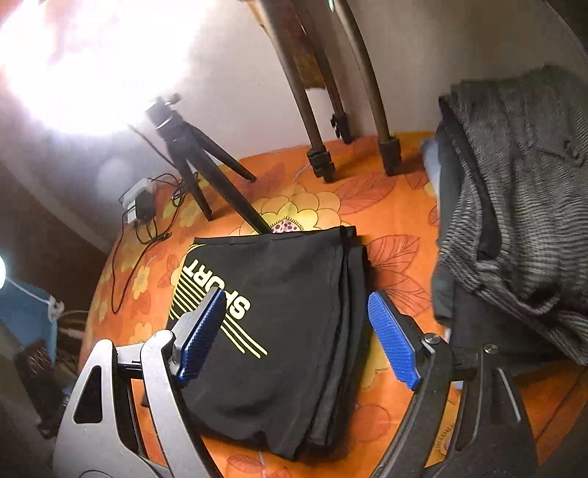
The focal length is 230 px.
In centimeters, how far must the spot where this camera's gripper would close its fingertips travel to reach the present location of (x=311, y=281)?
7.6

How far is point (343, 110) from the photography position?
0.272 m

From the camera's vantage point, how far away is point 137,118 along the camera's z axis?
321 millimetres

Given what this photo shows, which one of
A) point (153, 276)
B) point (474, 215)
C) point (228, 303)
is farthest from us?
point (153, 276)

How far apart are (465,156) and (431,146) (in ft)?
0.417

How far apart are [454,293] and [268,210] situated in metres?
0.242

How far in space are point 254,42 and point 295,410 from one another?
38.0 cm

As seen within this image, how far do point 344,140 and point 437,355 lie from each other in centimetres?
30.8

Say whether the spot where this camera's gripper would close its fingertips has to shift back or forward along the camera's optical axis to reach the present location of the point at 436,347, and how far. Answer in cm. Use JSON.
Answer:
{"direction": "back", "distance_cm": 6.4}

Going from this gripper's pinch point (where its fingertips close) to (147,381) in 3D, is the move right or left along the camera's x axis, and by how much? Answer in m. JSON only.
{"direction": "left", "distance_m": 0.047}

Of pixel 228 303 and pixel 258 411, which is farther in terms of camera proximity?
pixel 228 303

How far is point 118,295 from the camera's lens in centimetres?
37.7

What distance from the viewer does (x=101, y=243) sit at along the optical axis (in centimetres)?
127.5

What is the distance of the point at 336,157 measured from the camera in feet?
1.011

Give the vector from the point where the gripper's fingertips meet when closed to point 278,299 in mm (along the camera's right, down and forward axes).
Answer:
(-17, 26, 79)

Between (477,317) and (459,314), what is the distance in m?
0.018

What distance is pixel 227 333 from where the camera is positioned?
0.211m

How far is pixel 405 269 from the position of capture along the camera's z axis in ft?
0.623

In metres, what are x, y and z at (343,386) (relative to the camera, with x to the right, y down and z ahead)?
(0.038, 0.121, 0.147)

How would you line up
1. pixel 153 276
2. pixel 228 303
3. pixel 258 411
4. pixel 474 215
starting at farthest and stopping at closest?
pixel 153 276
pixel 228 303
pixel 258 411
pixel 474 215

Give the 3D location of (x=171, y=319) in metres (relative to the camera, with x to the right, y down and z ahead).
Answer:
(-0.167, 0.115, 0.258)

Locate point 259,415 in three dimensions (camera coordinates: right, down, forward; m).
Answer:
(-0.031, 0.157, 0.148)

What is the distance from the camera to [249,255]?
0.254 m

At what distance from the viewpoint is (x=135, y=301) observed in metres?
0.337

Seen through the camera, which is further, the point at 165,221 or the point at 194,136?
the point at 165,221

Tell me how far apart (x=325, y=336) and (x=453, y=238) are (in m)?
0.123

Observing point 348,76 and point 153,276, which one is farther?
point 153,276
